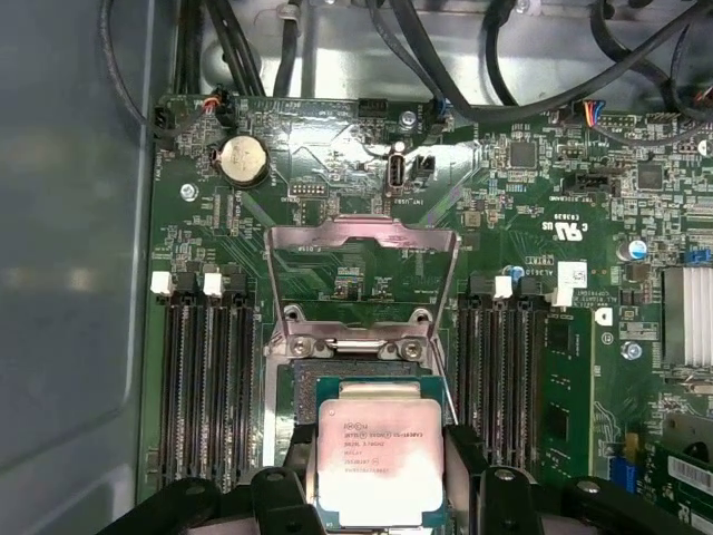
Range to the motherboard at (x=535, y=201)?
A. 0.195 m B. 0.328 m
A
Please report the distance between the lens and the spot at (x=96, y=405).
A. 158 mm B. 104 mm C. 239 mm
A
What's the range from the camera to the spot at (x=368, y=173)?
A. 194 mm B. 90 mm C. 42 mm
A
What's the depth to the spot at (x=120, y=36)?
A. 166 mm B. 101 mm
A
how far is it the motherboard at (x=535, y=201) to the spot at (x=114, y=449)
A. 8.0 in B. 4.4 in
A
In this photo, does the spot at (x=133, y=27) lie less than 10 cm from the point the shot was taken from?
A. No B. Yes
A
